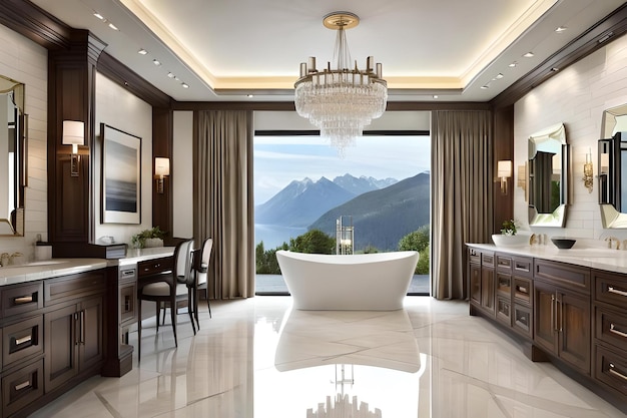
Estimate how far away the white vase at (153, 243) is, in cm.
605.1
